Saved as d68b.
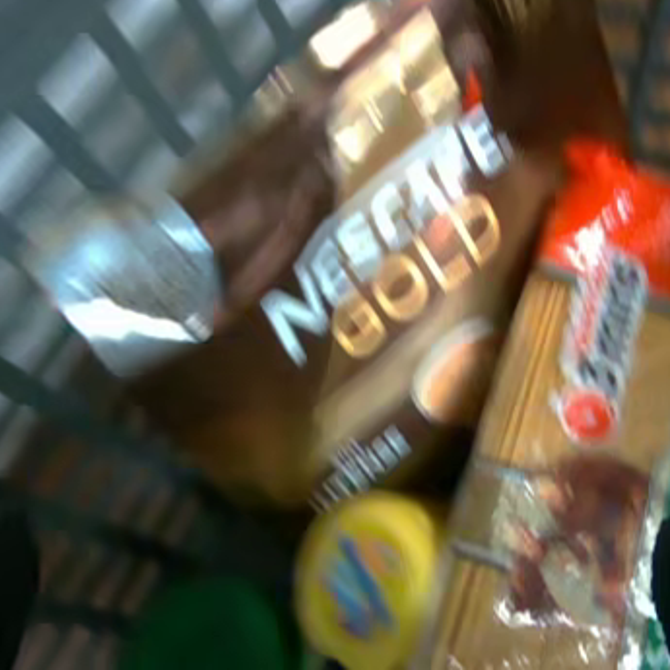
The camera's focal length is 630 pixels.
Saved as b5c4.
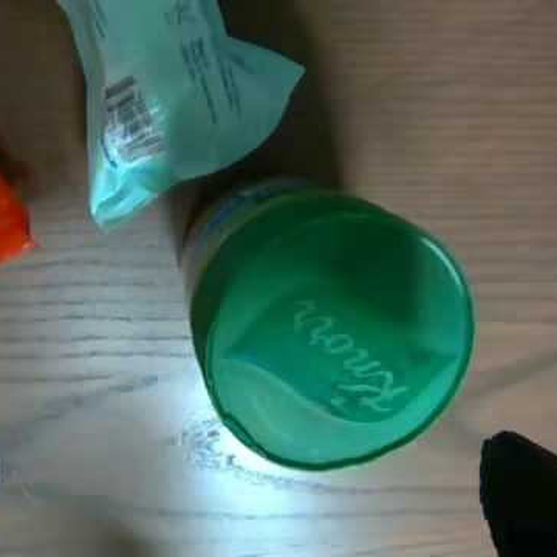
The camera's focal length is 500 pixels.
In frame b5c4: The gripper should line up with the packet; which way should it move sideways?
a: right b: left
b
